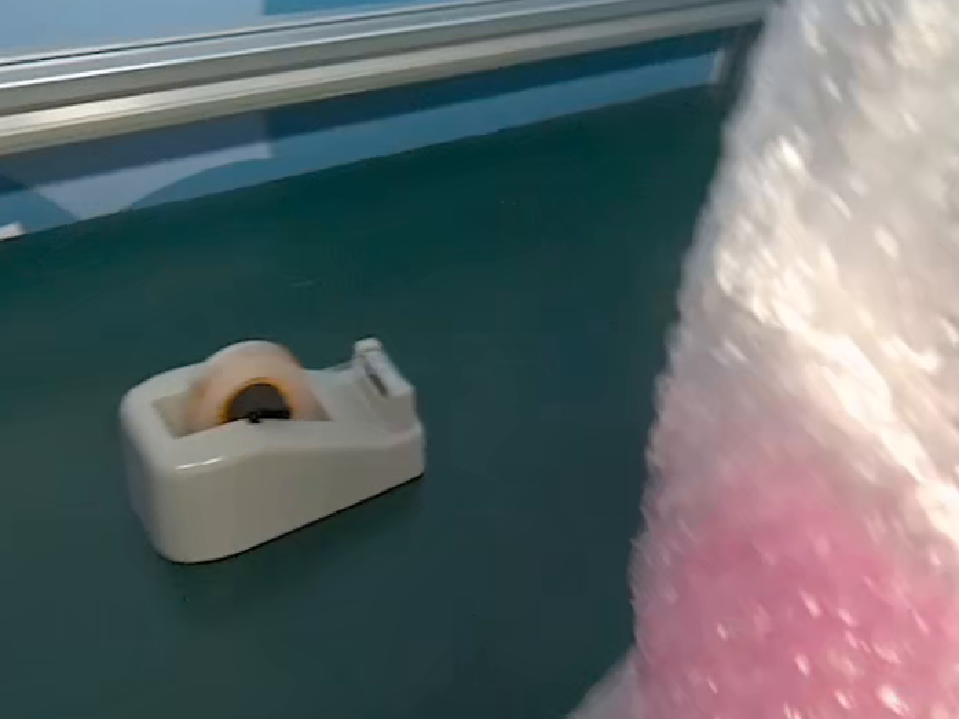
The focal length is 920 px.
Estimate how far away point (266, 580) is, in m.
0.346
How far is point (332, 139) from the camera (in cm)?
52.5
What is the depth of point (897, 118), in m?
0.123
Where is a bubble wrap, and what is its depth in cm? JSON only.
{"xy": [881, 198], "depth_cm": 12.6}
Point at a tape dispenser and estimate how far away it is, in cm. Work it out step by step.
Position in the image: (275, 448)
Edges: (133, 491), (405, 379)
Size in pixels = √((405 - 133)² + (491 - 379)²) = 294 px
Actual size ≈ 10.7 cm
Depth = focal length × actual size / size in pixels = 920 × 10.7 / 294 = 33.5 cm
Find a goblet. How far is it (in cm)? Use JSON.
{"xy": [811, 657], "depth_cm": 14.1}
